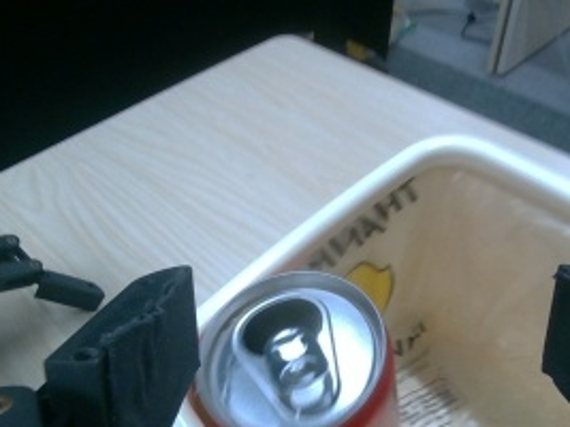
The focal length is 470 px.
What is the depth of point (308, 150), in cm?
42.9
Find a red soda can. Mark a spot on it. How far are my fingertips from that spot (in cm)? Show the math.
Where the fingertips would meet: at (364, 283), depth: about 11.2 cm
Red soda can: at (295, 378), depth: about 13.0 cm
Forward = object depth - fingertip depth = 13.0 - 11.2 = 1.8 cm
Right of the fingertips: about -1.8 cm
Down from the fingertips: about 2.8 cm
Distance = sqrt(forward^2 + right^2 + down^2) = sqrt(1.8^2 + (-1.8)^2 + 2.8^2) = 3.8 cm
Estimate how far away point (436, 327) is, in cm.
26.9
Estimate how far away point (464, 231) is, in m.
0.213
